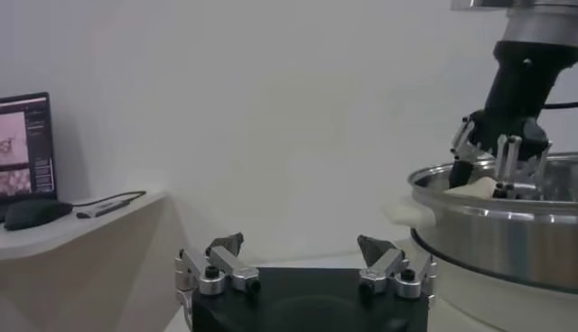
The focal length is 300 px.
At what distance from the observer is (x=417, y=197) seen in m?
0.350

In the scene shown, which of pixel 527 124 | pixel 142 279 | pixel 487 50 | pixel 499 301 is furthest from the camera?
pixel 142 279

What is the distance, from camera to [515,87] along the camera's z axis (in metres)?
0.296

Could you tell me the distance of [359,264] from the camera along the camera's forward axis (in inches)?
25.00

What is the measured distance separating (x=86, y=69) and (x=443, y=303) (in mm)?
872

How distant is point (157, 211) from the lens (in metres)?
0.737

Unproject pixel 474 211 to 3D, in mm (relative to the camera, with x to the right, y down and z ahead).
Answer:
(171, 41, 273)

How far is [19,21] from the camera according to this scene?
72.7 cm

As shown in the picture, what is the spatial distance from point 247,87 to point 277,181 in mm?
228

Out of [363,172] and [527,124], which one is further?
[363,172]

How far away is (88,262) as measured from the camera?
0.770 m

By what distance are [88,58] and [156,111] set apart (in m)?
0.217

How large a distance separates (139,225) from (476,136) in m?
0.743

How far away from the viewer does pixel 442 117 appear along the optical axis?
0.648m

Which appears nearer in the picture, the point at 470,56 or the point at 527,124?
the point at 527,124

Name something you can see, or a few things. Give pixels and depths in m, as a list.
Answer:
- steamer wall (497, 235): 0.260 m

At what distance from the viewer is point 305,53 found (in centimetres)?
66.4

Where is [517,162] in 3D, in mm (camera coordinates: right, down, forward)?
(225, -4, 291)
